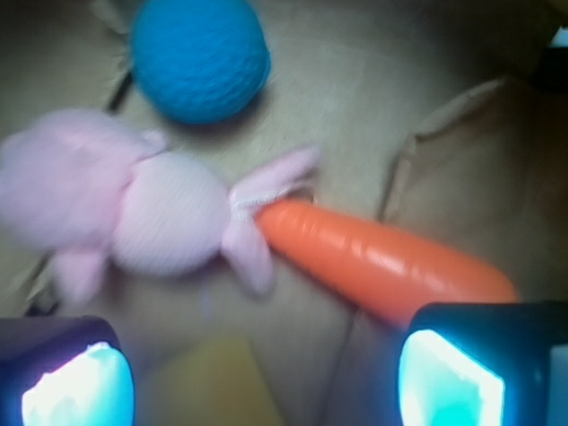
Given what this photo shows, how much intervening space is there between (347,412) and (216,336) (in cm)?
5.1

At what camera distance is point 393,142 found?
13.1 cm

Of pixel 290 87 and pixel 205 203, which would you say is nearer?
pixel 205 203

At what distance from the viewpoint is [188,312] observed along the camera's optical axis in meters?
0.123

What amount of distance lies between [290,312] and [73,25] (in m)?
0.128

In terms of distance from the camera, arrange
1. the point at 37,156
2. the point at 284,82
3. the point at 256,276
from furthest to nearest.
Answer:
the point at 284,82, the point at 256,276, the point at 37,156

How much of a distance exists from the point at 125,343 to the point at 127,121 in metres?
0.078

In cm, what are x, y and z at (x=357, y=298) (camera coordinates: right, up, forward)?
(2.2, -2.6, 11.2)

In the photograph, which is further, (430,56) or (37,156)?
(430,56)

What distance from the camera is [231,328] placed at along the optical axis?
12.4 cm

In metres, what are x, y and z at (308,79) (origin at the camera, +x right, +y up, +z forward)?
(0.009, 0.047, 0.129)

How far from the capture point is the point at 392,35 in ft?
0.433

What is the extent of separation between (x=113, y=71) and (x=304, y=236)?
8.7 cm

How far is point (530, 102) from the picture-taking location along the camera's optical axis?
0.418 ft

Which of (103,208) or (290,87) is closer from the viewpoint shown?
(103,208)

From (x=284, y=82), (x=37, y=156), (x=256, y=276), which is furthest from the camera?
(x=284, y=82)

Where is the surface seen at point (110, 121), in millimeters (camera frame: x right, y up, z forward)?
(-47, 25, 94)

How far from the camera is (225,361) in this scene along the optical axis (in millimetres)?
123

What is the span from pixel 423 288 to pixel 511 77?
8.1 cm

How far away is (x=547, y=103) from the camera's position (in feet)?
0.413

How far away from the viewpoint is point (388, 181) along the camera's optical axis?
0.427 ft

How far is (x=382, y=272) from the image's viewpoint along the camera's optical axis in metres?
0.106

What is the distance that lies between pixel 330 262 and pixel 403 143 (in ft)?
0.174
